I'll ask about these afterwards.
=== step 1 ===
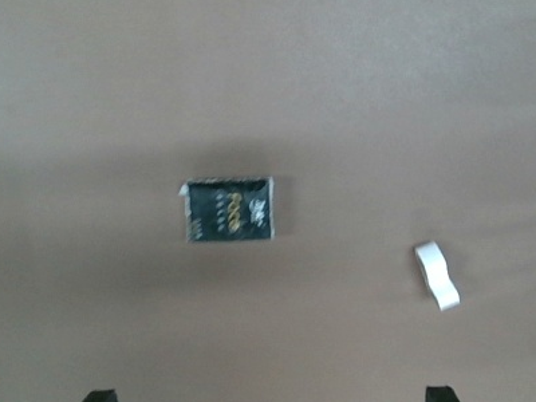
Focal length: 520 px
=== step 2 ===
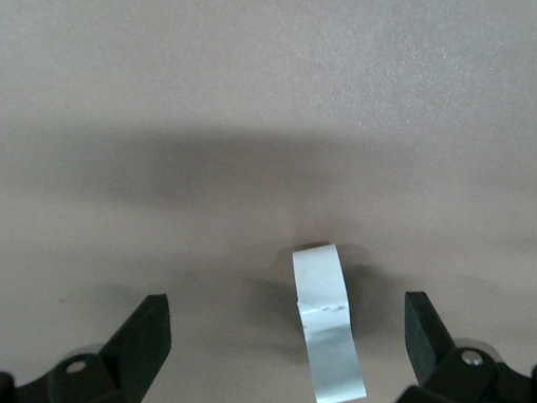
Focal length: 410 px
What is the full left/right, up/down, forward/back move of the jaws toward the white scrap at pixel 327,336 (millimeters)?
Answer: Right 15 millimetres, then down 7 millimetres, then back 13 millimetres
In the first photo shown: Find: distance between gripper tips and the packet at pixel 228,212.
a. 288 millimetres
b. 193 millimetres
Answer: a
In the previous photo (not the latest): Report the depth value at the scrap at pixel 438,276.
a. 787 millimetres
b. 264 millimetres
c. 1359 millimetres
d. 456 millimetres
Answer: d
